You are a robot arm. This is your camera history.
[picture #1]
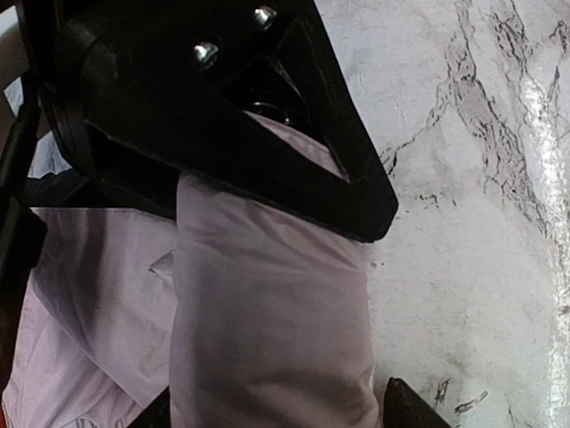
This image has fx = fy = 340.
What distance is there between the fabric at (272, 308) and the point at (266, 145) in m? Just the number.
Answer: 0.037
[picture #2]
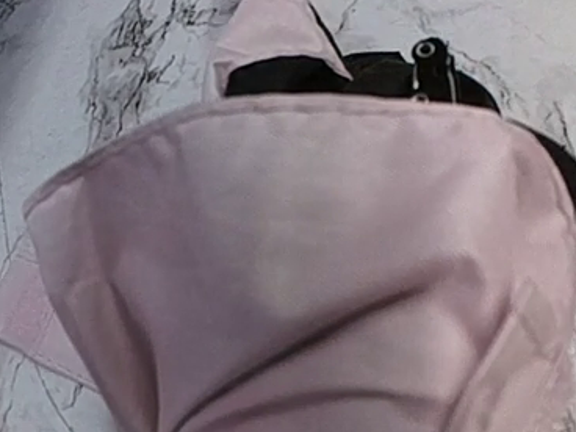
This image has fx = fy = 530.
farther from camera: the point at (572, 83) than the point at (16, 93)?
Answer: No
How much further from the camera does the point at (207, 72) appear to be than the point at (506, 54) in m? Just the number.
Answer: 0.031
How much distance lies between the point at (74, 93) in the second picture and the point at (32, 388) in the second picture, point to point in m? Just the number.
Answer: 0.121
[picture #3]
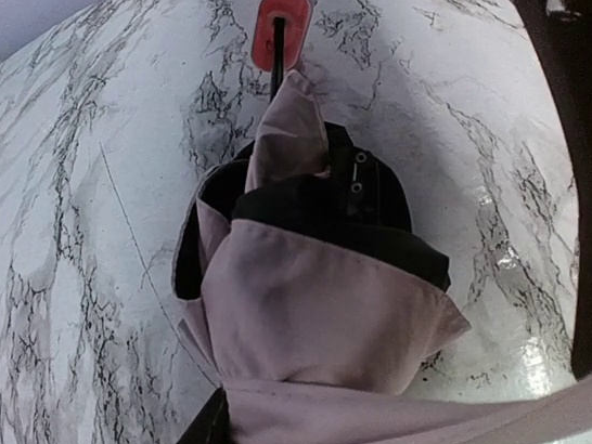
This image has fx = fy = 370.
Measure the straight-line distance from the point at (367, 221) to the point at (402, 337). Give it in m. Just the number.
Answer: 0.028
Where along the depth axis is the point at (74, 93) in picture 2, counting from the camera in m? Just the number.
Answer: 0.204
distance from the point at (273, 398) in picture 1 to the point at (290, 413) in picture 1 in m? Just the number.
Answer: 0.006
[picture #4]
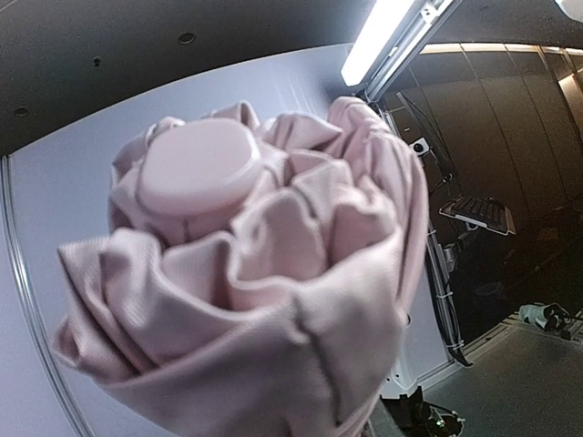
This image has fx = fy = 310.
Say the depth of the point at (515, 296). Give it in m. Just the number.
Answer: 2.344
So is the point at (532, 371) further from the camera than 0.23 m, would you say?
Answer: Yes
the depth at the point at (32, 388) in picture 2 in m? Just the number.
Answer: 0.138
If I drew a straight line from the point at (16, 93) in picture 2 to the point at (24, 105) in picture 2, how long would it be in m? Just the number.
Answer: 0.015
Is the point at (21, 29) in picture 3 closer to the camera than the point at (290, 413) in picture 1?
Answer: No
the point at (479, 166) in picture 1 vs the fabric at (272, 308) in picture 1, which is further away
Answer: point at (479, 166) in picture 1
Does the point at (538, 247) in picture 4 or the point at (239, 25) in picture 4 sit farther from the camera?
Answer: point at (538, 247) in picture 4
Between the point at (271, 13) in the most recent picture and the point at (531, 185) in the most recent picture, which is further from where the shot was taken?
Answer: point at (531, 185) in the most recent picture
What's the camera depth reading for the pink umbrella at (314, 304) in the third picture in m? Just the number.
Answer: 0.066
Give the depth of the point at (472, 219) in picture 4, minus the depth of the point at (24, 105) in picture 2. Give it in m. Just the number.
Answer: 0.410
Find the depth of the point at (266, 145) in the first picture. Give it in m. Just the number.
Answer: 0.071
